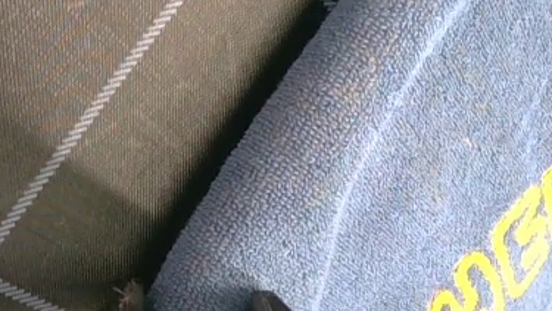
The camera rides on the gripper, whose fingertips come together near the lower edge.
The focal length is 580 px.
Question: distance from fingertips to the dark blue towel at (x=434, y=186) in centimetres? Answer in a sentence.
Answer: The dark blue towel is located 9.0 centimetres from the end effector's fingertips.

